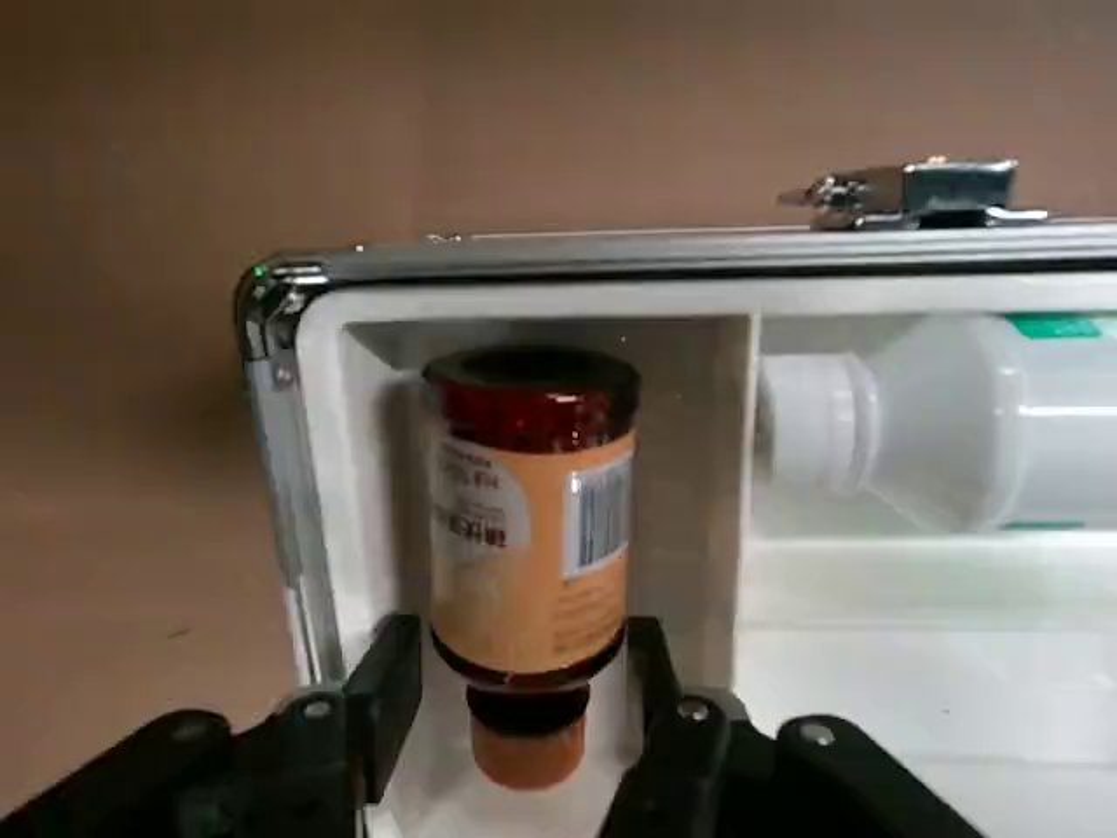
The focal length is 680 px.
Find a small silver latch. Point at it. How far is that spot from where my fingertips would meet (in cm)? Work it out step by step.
Where the fingertips would meet: pixel (525, 648), depth ≈ 15.6 cm
Small silver latch: pixel (932, 192), depth ≈ 11.0 cm
Forward = object depth - fingertip depth = 11.0 - 15.6 = -4.6 cm
Right of the fingertips ≈ 6.9 cm
Down from the fingertips ≈ -8.9 cm
Total distance = √(forward² + right² + down²) = √((-4.6)² + 6.9² + (-8.9)²) = 12.2 cm
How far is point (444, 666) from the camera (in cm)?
16.8
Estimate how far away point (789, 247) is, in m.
0.116
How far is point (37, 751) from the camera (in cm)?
31.1
